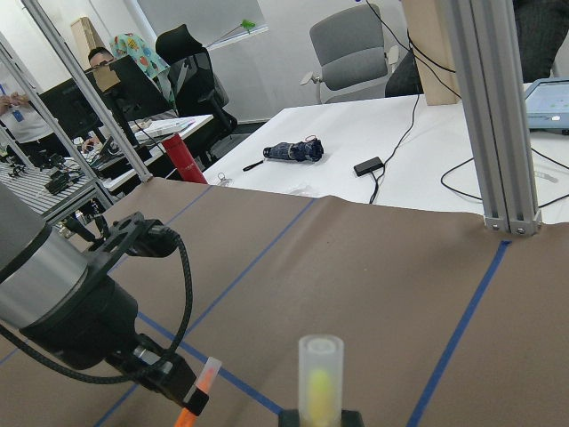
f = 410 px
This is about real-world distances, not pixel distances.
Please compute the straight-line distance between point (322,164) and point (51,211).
124 centimeters
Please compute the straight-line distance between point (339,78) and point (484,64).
223 centimeters
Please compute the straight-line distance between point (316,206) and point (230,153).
87 centimeters
